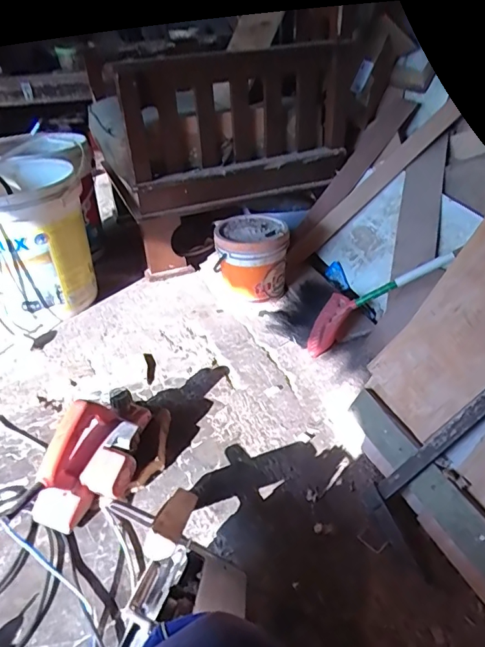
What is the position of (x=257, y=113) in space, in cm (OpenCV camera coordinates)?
(4.3, -61.5, 141.5)

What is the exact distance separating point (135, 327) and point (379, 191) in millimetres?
808

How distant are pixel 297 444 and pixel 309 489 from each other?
0.106 metres

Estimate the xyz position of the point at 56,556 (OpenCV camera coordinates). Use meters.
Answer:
(-0.295, 0.369, 0.764)

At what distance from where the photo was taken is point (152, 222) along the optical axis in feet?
4.691

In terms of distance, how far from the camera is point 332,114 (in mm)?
1468

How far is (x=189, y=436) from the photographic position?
0.962 meters

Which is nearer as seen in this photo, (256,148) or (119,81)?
(119,81)

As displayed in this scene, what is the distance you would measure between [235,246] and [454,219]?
56.8 centimetres

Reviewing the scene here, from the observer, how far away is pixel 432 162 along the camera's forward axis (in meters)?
1.352

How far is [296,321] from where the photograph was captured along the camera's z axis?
4.037 feet

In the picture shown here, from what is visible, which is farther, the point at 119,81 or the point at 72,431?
the point at 119,81

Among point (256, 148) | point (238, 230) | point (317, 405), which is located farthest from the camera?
point (256, 148)

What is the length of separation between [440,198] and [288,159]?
448mm

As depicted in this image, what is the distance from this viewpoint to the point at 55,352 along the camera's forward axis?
1222 mm

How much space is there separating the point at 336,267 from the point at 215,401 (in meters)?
0.601

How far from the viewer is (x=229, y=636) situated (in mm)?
383

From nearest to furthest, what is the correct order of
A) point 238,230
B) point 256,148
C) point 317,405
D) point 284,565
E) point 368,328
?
1. point 284,565
2. point 317,405
3. point 368,328
4. point 238,230
5. point 256,148

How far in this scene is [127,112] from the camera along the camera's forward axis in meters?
1.242

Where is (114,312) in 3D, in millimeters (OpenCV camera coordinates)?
(-358, -32, 1352)

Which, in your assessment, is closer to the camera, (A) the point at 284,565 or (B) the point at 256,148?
(A) the point at 284,565

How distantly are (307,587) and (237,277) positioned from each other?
2.563ft

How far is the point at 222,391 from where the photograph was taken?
107.2 cm
